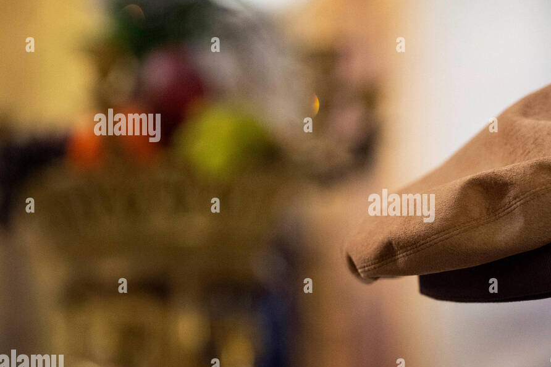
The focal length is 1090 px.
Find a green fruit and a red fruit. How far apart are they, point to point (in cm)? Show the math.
Green fruit: at (223, 140), depth: about 100.7 cm
Red fruit: at (170, 85), depth: about 101.2 cm
Offset in the image plane: about 7.2 cm
Depth offset = 101.2 - 100.7 = 0.5 cm
Straight-line distance = sqrt(offset in the image plane^2 + depth offset^2) = sqrt(7.2^2 + 0.5^2) = 7.2 cm
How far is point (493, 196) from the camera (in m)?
0.652
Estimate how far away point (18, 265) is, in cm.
112.0
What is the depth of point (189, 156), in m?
1.005
